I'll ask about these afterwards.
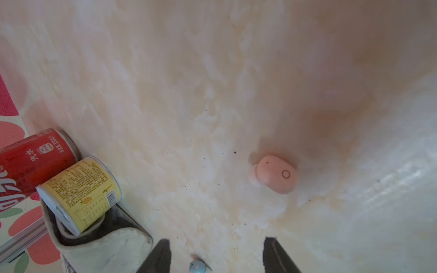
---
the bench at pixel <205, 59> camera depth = 110mm
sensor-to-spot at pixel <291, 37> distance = 83mm
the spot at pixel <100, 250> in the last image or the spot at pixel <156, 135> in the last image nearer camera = The spot at pixel <156, 135> in the last image
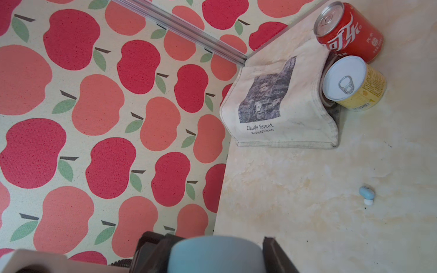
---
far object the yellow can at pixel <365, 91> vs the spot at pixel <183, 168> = The spot at pixel <183, 168>
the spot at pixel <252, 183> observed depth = 585mm
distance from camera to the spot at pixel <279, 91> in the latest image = 468mm
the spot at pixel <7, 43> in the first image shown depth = 257mm
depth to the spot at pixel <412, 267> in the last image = 259mm
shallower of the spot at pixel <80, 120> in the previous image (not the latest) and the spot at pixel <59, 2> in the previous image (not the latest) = The spot at pixel <59, 2> in the previous image (not the latest)
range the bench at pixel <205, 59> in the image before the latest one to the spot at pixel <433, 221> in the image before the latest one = 125mm
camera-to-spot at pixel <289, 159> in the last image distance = 485mm
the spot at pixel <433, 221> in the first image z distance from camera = 85mm
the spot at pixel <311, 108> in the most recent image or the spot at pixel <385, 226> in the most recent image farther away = The spot at pixel <311, 108> in the most recent image
